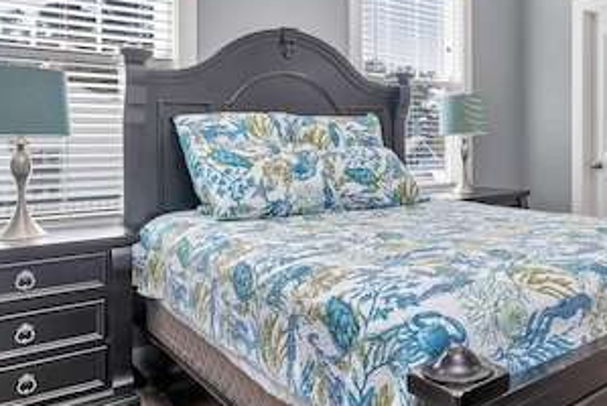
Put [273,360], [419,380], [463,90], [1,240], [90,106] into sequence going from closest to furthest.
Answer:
[419,380] → [273,360] → [1,240] → [90,106] → [463,90]

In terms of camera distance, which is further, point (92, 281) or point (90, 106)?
point (90, 106)

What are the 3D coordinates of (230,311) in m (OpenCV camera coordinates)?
(-0.19, 0.31, 1.88)

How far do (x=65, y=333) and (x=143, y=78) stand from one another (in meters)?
1.13

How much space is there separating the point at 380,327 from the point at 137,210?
1.92m

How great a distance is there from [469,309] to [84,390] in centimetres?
184

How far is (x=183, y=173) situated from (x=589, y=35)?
2.97 meters

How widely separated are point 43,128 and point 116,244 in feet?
1.65

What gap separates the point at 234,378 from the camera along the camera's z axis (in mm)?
2019

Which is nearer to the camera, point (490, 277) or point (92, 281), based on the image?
point (490, 277)

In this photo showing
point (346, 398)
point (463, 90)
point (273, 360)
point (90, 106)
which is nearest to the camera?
point (346, 398)

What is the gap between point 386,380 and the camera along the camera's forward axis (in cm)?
121

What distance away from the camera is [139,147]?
116 inches

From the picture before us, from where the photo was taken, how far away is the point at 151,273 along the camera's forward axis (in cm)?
259

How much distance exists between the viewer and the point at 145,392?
3.05 m

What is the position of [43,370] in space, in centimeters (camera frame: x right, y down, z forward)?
(-91, 61, 254)

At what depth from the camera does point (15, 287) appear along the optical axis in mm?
2470

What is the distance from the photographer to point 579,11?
4054 mm

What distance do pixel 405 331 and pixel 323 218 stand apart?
1.42 meters

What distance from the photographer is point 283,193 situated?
2.68m

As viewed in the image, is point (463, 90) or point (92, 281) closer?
point (92, 281)

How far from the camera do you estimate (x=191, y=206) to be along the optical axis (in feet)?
10.2

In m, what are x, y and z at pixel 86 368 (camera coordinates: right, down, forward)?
(-0.80, 0.63, 2.62)
